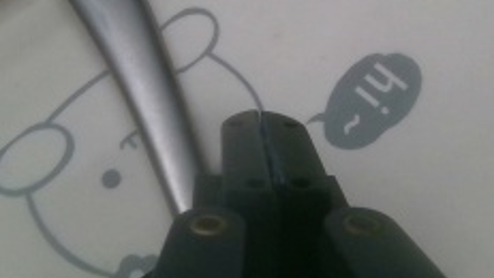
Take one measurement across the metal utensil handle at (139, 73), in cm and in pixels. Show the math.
Actual span ~ 1.4 cm
Edge pixels: (118, 84), (168, 59)
Span in the image = sqrt((168 - 118)**2 + (84 - 59)**2) = 56 px
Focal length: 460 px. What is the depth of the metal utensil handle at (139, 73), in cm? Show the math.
Depth = focal length * actual span / span in the image = 460 * 1.4 / 56 = 11.5 cm
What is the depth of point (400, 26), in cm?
12.3
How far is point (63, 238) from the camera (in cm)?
10.5
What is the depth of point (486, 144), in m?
0.117
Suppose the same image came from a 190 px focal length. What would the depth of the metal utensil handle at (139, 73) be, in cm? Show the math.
Depth = focal length * actual span / span in the image = 190 * 1.4 / 56 = 4.8 cm
